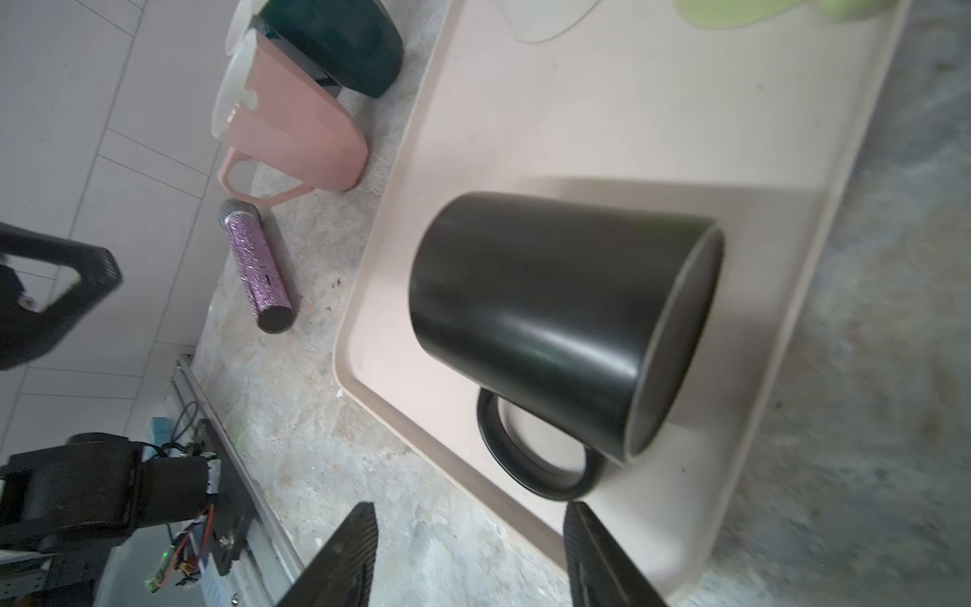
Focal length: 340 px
**If you slide a sheet of paper up over the printed photo from its bottom edge, which of the handle located at (558, 485) or the black mug located at (561, 298) gets hidden first?**
the handle

**Suppose the gripper picks items starting from the bottom of the frame and working up. Which of the black mug located at (561, 298) or the handle located at (558, 485) does it pick second?**
the black mug

**Along the camera's left-right direction, which way would the handle located at (558, 485) have to move to get farther from the glittery purple microphone located at (271, 306): left or right?**
right

**Someone faces the lens and wants the glittery purple microphone located at (271, 306). Starting from the handle located at (558, 485), which way should they reach, their left or right?**
right

